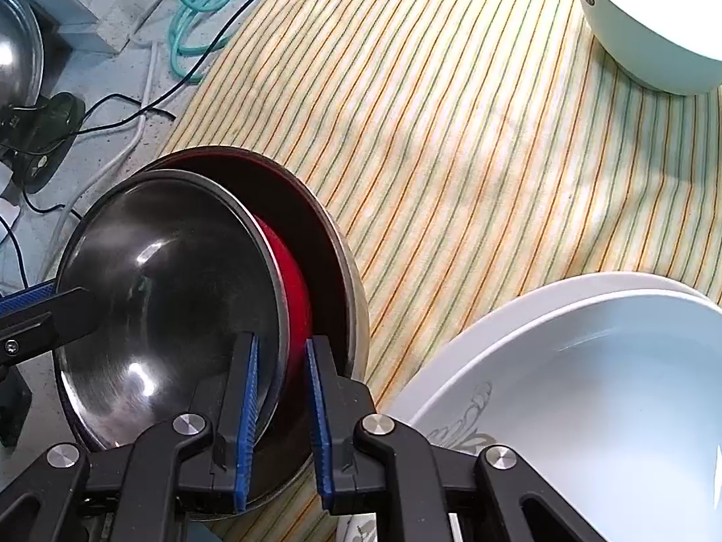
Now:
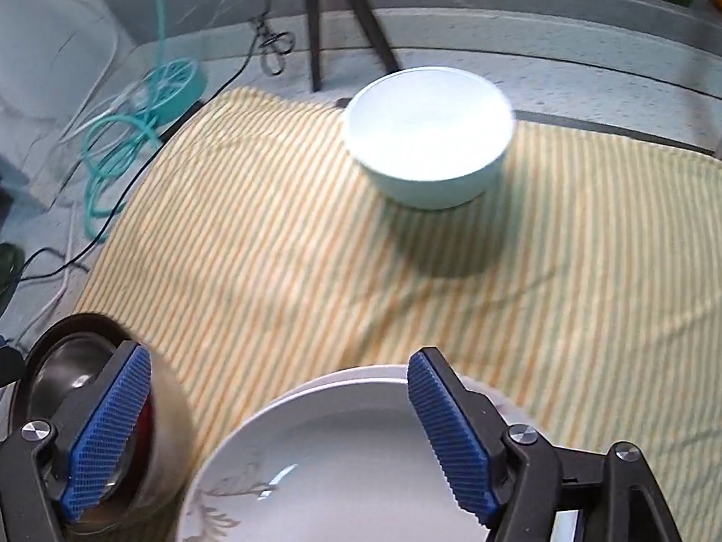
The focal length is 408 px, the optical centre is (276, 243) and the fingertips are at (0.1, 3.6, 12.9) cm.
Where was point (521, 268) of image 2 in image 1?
out of view
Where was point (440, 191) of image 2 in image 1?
[686, 68]
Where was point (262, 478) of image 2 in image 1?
[483, 424]
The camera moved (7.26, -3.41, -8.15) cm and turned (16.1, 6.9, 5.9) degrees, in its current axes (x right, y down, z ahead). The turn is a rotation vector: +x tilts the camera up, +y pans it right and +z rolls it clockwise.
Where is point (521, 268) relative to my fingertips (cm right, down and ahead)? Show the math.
Match in image 1: out of view, so can't triangulate
Estimated depth ≈ 21.7 cm
Right of the camera ≈ 15.0 cm
Down from the camera ≈ 1.6 cm
Offset = (right, down, depth) − fingertips = (15.0, 1.6, 21.7) − (0.1, 3.6, 12.9) = (14.9, -2.0, 8.8) cm
Would the fingertips close on that exact spot? no
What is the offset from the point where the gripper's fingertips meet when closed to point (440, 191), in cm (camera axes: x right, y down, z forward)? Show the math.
Match in image 1: (686, 68)
Lens distortion: too large to triangulate
Estimated depth ≈ 21.3 cm
Right of the camera ≈ 9.2 cm
Down from the camera ≈ -2.9 cm
Offset = (right, down, depth) − fingertips = (9.2, -2.9, 21.3) − (0.1, 3.6, 12.9) = (9.1, -6.5, 8.4) cm
Would the fingertips close on that exact spot? no
